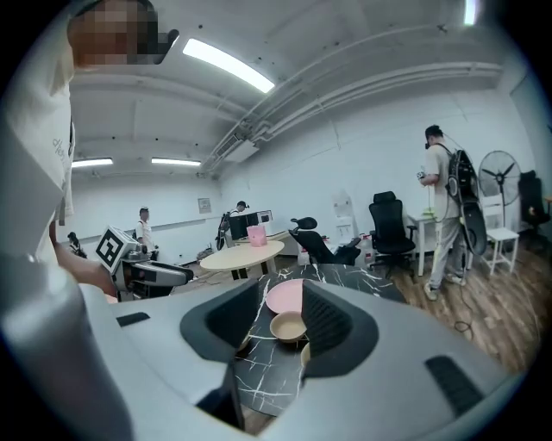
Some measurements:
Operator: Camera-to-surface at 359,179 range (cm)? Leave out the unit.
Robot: 190
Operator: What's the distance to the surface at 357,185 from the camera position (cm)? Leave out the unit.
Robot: 193
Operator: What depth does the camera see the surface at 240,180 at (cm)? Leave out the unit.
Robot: 390
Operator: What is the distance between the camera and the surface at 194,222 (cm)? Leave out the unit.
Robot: 397
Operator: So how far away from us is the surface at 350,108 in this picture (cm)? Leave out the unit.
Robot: 176
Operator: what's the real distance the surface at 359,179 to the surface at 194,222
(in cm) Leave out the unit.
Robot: 471
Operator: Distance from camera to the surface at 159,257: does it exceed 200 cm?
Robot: Yes.
